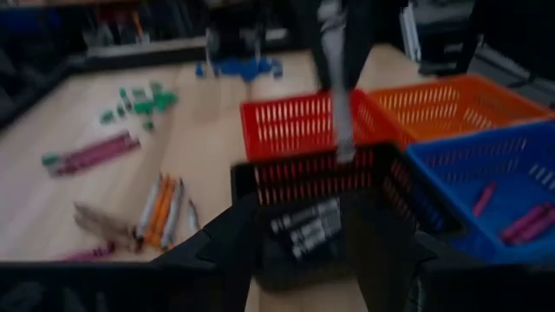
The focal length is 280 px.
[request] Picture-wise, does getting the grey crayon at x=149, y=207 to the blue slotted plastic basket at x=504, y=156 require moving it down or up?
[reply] up
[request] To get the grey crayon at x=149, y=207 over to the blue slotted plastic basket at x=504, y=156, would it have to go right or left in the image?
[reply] right
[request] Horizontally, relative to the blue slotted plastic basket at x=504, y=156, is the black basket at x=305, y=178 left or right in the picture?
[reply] left
